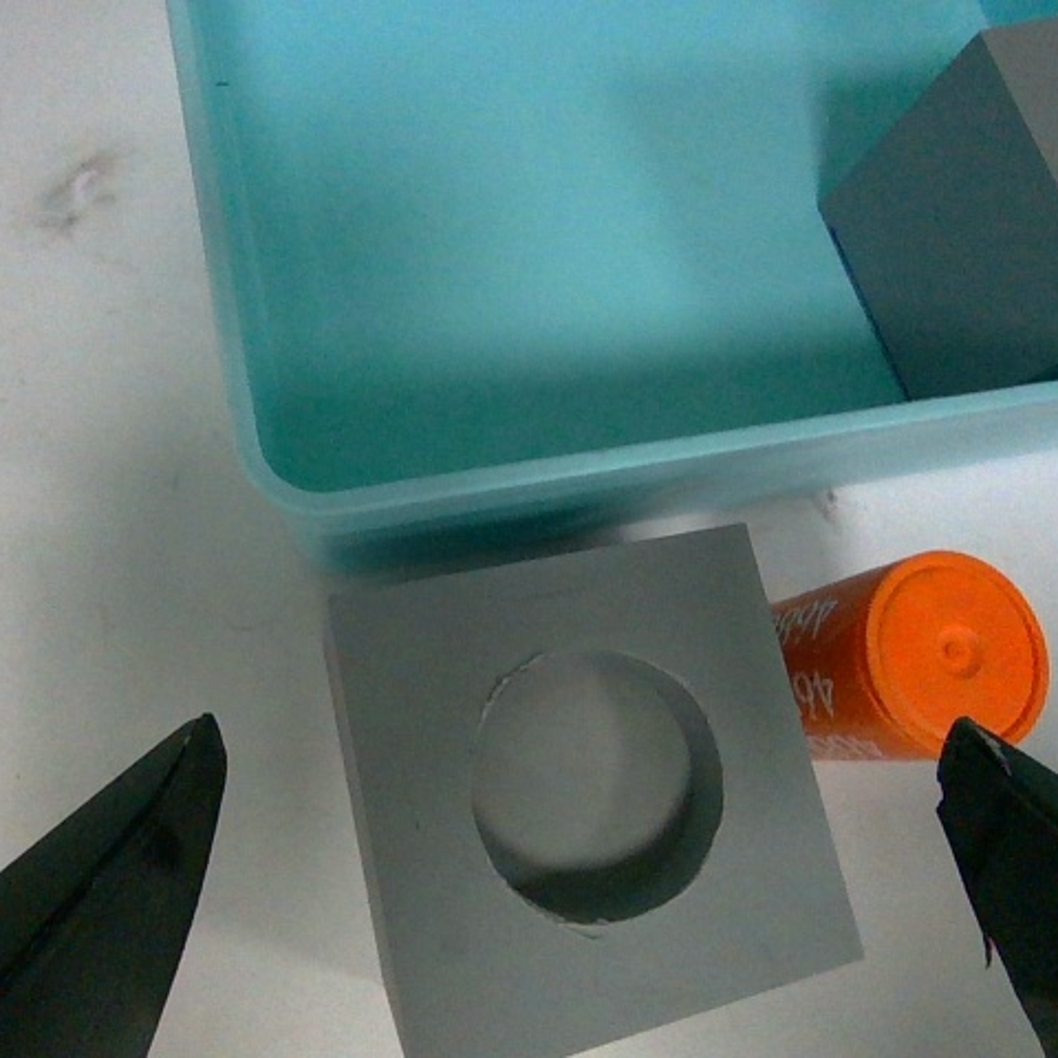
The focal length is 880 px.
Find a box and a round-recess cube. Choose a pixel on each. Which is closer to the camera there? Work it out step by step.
Box: pixel (530, 265), depth ≈ 27.8 cm
Round-recess cube: pixel (594, 790), depth ≈ 16.9 cm
Comparison: 16.9 < 27.8
Closer: round-recess cube
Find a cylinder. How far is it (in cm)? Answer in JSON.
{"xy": [915, 664], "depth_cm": 18.5}
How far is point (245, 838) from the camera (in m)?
0.225
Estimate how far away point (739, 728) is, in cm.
17.1
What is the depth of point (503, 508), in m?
0.174
